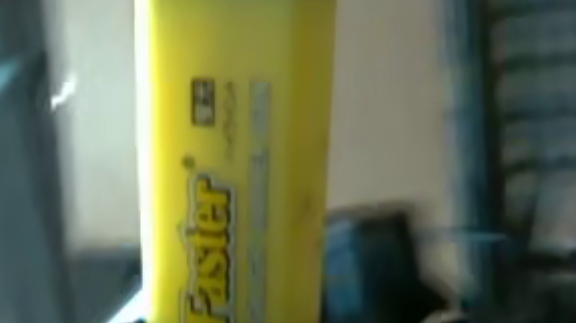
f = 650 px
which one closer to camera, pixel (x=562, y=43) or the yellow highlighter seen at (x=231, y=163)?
the yellow highlighter seen at (x=231, y=163)
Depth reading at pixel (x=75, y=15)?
1037 mm
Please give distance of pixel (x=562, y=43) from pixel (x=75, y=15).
812 mm
